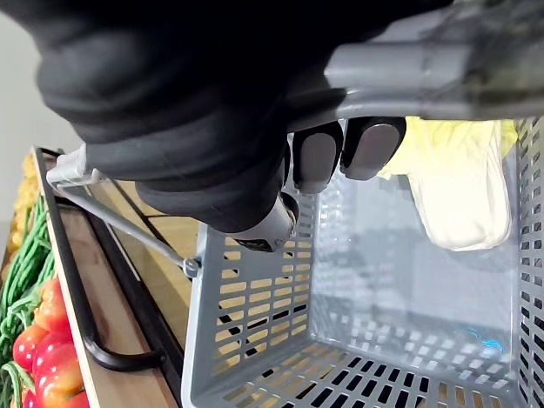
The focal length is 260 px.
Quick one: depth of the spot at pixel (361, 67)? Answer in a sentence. The depth of the spot at pixel (361, 67) is 0.063 meters.
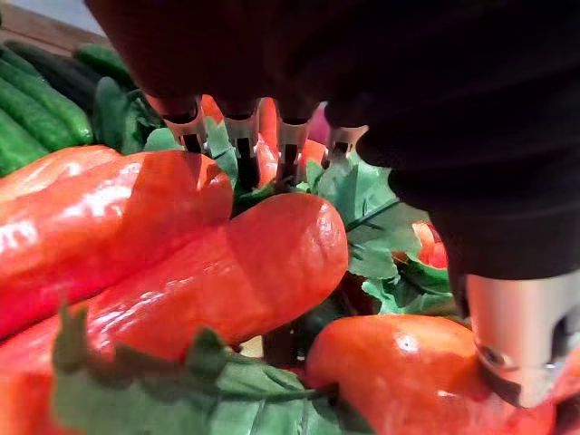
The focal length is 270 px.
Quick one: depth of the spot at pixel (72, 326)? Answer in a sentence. The depth of the spot at pixel (72, 326) is 0.081 meters.
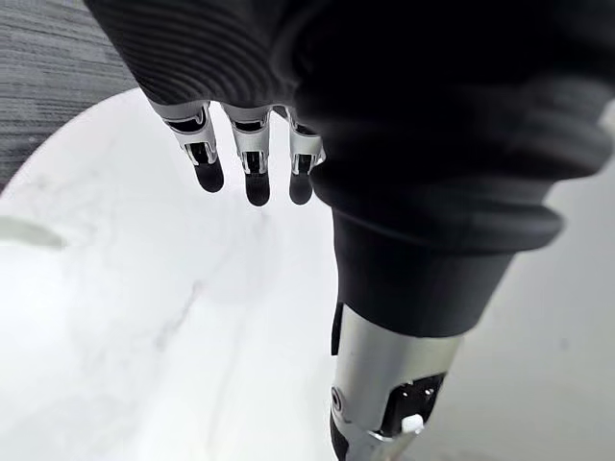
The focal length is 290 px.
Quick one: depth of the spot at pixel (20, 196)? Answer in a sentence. The depth of the spot at pixel (20, 196) is 0.241 meters.
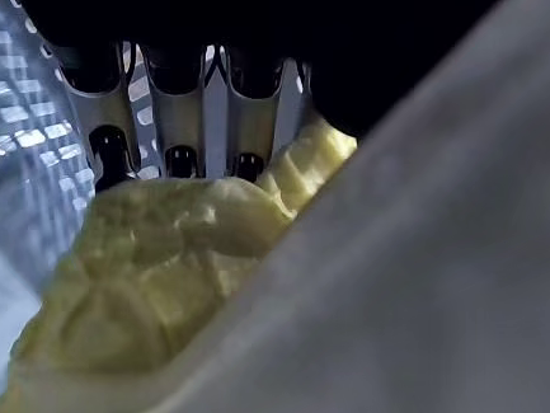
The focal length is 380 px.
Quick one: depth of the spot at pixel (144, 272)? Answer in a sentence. The depth of the spot at pixel (144, 272) is 0.065 meters.
